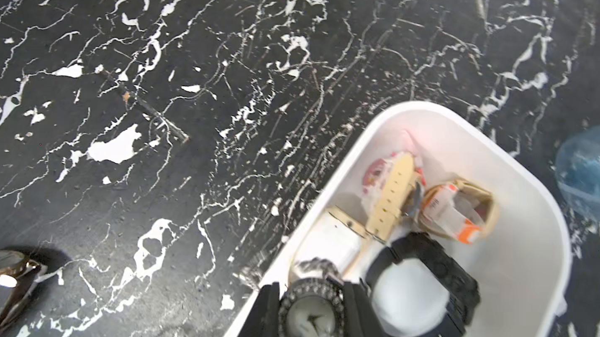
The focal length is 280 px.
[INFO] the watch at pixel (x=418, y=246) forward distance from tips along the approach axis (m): 0.096
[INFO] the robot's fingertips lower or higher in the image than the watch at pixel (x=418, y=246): lower
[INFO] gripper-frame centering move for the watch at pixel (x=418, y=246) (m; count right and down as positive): [0.073, 0.078]
